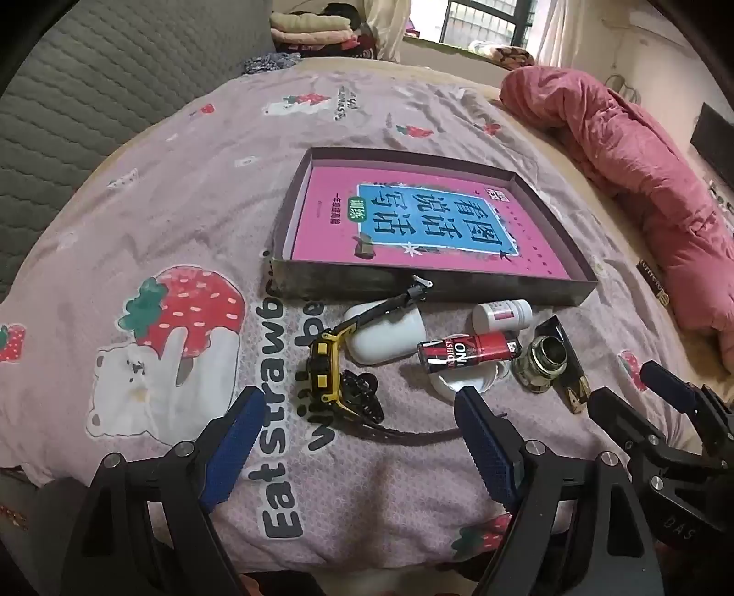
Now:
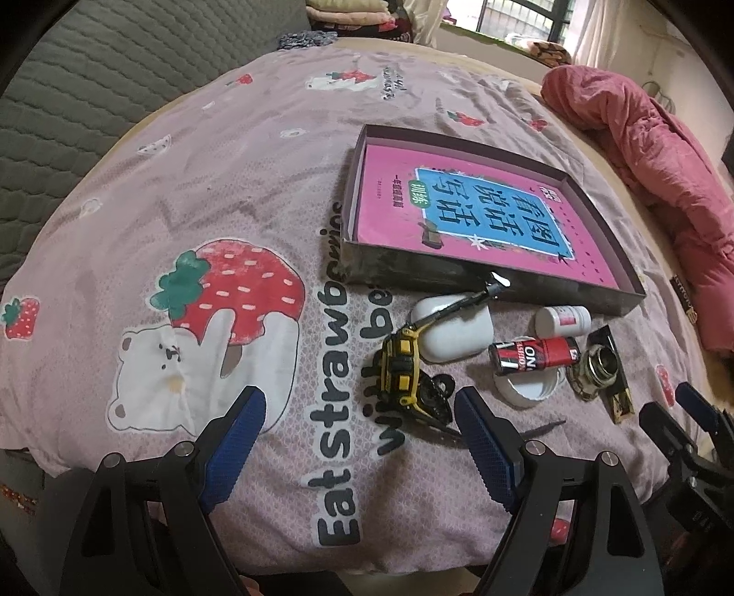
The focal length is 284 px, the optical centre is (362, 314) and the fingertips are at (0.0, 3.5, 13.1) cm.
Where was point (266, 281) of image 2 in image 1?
[213, 300]
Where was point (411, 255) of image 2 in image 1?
[341, 267]
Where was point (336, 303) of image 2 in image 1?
[273, 316]
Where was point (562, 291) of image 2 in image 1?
[500, 287]
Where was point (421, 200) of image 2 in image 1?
[358, 215]
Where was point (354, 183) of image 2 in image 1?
[294, 205]
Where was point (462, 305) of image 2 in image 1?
[387, 309]
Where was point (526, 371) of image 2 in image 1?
[457, 366]
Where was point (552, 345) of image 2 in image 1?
[487, 340]
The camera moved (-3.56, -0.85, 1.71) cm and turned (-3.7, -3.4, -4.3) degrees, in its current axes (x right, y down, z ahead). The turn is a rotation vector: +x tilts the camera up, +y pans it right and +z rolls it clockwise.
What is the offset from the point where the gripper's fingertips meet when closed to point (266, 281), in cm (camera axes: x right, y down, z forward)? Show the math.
In image 1: (213, 300)
Lens distortion: too large to triangulate
Depth ≈ 18.9 cm
Right of the camera ≈ -6.7 cm
Down from the camera ≈ -2.3 cm
From the fingertips = (right, down, depth) - fingertips = (-6.7, -2.3, 18.9) - (0.0, 3.5, 13.1) = (-6.7, -5.8, 5.8) cm
Between the fingers? no
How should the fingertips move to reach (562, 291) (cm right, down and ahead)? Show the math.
In image 1: (500, 287)
Lens distortion: too large to triangulate
Depth ≈ 18.4 cm
Right of the camera ≈ 15.9 cm
Down from the camera ≈ -1.8 cm
From the fingertips = (right, down, depth) - fingertips = (15.9, -1.8, 18.4) - (0.0, 3.5, 13.1) = (15.9, -5.3, 5.3) cm
Between the fingers? no
